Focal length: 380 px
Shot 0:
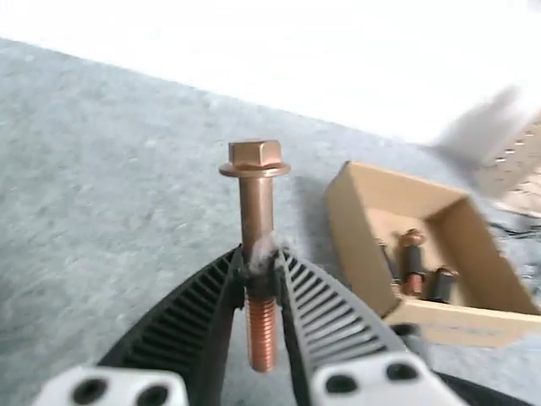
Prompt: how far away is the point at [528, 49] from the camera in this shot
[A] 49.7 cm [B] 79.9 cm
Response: A

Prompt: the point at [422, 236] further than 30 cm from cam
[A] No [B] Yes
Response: B

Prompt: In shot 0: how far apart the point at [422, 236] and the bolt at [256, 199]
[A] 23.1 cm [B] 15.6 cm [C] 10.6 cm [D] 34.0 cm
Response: D

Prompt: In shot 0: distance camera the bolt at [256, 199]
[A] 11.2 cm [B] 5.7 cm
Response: A

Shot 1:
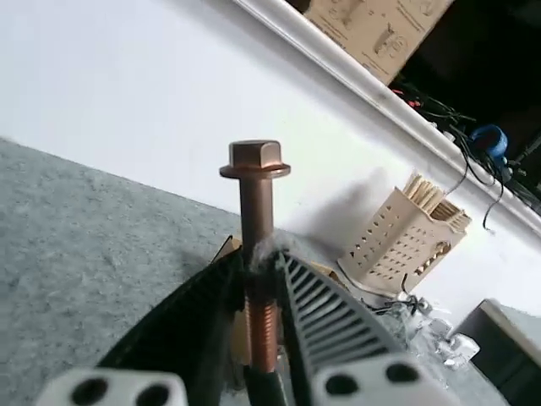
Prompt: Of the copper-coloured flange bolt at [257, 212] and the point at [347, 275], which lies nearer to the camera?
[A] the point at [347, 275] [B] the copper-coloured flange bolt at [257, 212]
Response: B

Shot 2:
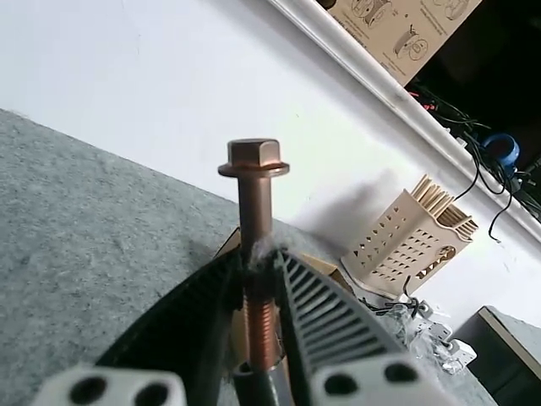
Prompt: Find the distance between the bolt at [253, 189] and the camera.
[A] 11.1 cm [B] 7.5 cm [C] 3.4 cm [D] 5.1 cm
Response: A

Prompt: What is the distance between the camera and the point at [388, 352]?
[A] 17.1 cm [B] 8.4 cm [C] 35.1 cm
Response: B

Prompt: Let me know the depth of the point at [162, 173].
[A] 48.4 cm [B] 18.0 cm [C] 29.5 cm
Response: A

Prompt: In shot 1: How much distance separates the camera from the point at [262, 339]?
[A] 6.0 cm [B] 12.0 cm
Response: B

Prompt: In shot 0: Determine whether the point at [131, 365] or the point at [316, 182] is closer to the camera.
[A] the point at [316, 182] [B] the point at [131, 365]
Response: B

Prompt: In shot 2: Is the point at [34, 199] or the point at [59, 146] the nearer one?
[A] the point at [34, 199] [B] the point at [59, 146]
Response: A

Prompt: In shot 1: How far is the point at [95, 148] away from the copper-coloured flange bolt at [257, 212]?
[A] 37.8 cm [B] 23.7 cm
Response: A

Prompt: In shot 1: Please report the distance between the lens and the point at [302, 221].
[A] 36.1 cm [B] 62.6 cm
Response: B

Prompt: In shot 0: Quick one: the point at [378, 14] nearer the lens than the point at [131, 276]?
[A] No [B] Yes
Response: A

